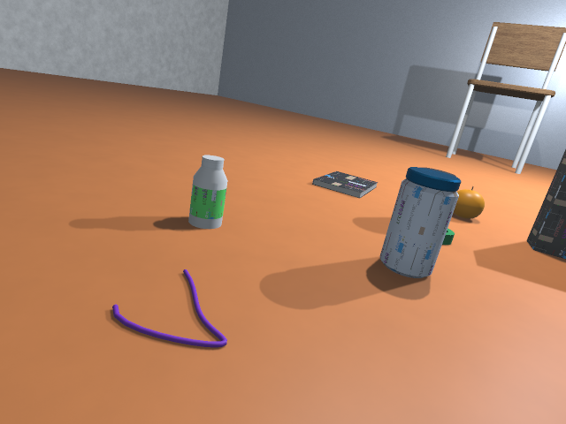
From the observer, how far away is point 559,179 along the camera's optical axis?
2.256 feet

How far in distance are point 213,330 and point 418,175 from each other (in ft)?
1.009

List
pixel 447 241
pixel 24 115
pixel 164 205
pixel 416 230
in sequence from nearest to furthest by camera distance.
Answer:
pixel 416 230
pixel 164 205
pixel 447 241
pixel 24 115

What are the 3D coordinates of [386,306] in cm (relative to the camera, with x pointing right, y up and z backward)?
(11.4, -10.5, -40.3)

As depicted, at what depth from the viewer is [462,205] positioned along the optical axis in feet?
2.685

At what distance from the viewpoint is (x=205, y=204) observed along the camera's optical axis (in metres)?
0.504

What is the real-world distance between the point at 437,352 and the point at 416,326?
3.8cm

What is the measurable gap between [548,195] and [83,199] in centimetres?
83.4

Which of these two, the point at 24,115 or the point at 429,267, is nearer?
the point at 429,267

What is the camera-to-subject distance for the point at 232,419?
234mm

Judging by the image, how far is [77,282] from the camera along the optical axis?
342 millimetres

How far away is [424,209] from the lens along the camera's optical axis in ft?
1.487

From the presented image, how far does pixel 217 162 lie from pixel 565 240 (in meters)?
0.660

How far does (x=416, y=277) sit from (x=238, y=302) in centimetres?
25.5

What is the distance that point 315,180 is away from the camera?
0.892 metres

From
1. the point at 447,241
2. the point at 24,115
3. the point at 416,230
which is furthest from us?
the point at 24,115

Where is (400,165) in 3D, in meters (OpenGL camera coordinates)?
(0.482, 0.191, -1.504)

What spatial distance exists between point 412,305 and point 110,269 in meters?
0.330

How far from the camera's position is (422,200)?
452mm

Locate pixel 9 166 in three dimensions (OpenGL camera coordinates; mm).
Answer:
(-460, 77, -614)

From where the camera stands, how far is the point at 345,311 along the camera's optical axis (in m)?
0.379

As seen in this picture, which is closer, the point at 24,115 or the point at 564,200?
the point at 564,200
